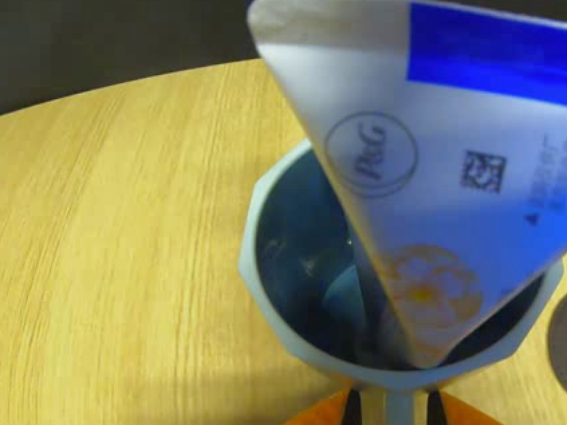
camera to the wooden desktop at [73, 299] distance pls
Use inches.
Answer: 11 in
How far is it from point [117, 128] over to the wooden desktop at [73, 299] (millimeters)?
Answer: 177 mm
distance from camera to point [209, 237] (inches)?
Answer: 11 in
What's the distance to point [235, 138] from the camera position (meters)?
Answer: 0.33 m
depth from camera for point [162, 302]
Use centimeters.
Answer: 27 cm
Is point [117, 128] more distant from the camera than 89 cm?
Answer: no
